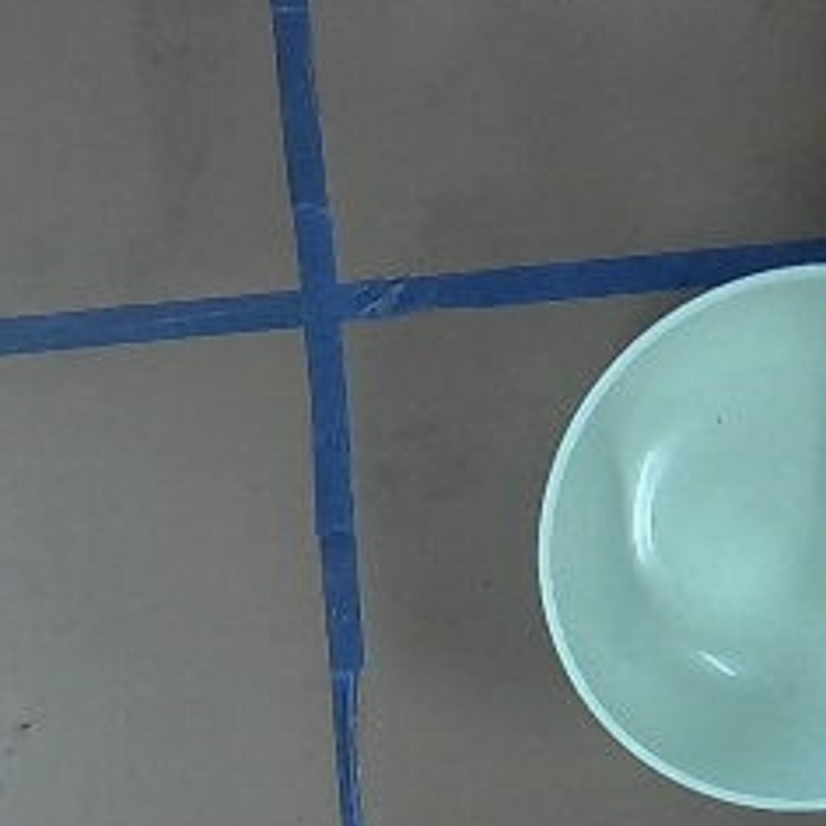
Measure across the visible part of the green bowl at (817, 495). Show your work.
Real size ≈ 13.6 cm
Edge pixels: (813, 267), (813, 806)
Size in pixels = 806 − 267 = 539 px
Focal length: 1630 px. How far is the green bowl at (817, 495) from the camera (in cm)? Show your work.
Distance from the camera = focal length × real size ÷ size in pixels = 1630 × 13.6 ÷ 539 = 41.1 cm
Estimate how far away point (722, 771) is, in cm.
41.9
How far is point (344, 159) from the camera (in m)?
0.435
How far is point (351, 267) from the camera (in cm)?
44.0
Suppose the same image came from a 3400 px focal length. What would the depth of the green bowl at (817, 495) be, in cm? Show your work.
Distance from the camera = focal length × real size ÷ size in pixels = 3400 × 13.6 ÷ 539 = 85.8 cm
